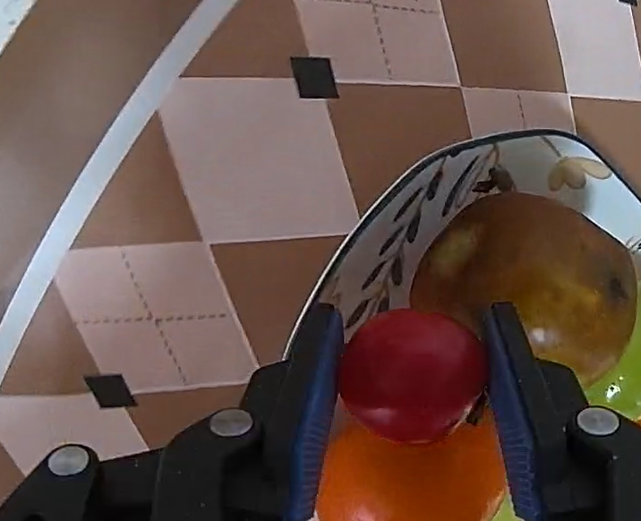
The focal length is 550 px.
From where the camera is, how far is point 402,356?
4.23 inches

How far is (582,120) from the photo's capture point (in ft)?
0.645

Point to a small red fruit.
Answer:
(411, 375)

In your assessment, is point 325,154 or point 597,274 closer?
point 597,274

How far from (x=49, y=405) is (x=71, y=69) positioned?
0.105 m

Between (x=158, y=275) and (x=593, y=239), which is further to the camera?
(x=158, y=275)

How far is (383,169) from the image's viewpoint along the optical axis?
0.578ft

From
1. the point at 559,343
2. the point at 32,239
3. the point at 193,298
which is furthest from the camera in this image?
the point at 193,298

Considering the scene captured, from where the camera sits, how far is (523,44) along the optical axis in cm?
17.9

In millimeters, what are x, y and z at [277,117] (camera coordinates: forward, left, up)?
(161, 13, 42)

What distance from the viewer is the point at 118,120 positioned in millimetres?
147

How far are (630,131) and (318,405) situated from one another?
0.191 metres

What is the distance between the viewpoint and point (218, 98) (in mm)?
154

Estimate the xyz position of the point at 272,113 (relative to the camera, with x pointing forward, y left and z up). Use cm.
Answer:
(16.0, 1.5, 4.3)

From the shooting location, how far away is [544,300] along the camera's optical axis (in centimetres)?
12.6

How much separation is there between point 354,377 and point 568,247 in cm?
6.6

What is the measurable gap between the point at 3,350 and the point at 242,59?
11.9cm

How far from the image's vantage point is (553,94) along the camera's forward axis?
0.620 feet
